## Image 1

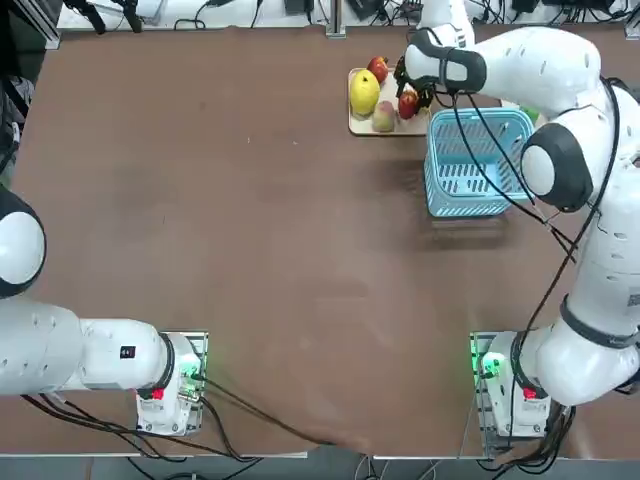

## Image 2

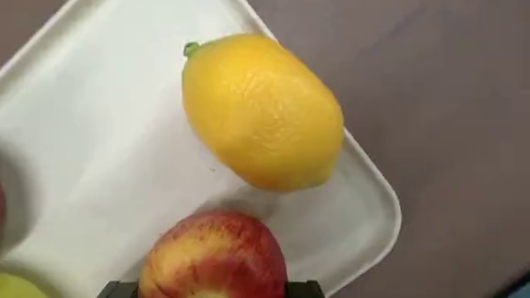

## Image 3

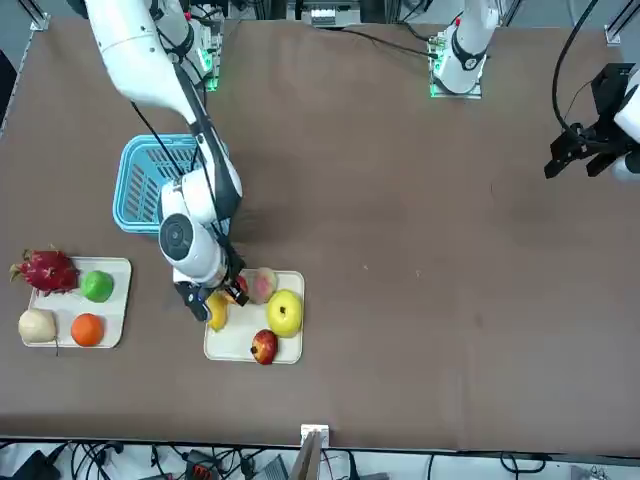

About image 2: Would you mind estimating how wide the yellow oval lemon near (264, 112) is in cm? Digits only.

5.5

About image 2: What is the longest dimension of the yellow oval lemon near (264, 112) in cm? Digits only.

9.4

